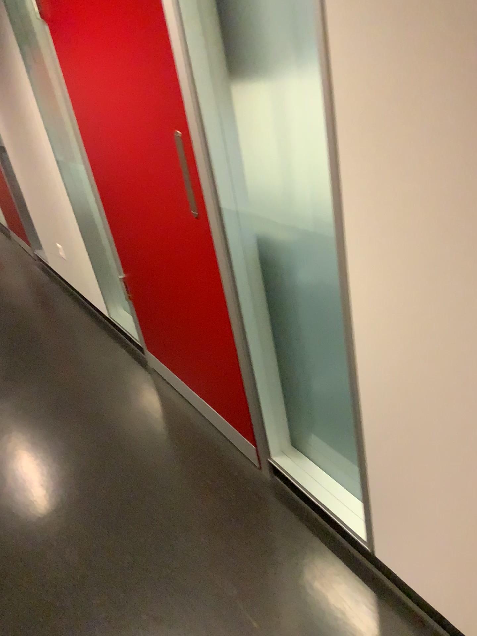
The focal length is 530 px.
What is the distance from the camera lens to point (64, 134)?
7.78 ft

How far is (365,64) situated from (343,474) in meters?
1.14

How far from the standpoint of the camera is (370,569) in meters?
1.41

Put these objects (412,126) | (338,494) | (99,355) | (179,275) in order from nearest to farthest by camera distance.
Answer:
(412,126)
(338,494)
(179,275)
(99,355)

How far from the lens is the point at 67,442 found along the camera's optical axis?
2.15 meters

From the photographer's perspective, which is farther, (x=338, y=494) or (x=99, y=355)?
(x=99, y=355)

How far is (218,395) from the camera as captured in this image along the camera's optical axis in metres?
1.88

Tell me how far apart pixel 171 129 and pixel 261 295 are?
507 millimetres

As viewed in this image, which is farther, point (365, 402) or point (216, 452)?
point (216, 452)

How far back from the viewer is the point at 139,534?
1.67 meters

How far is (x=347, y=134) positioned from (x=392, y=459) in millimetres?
675

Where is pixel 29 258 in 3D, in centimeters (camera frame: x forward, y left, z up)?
(445, 175, 45)

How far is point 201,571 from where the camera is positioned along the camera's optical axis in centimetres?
151

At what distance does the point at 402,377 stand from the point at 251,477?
964mm

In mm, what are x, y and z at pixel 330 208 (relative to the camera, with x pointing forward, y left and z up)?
(974, -172, 189)

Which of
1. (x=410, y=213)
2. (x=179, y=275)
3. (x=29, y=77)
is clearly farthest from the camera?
(x=29, y=77)

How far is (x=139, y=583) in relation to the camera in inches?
59.5

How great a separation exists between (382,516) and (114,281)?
6.01ft

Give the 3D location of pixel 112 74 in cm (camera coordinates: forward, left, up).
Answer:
(156, 37, 70)

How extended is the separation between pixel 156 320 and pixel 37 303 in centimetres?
169

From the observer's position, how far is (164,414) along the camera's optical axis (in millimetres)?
2213

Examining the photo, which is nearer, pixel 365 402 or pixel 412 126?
pixel 412 126

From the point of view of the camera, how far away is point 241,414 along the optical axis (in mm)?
1800
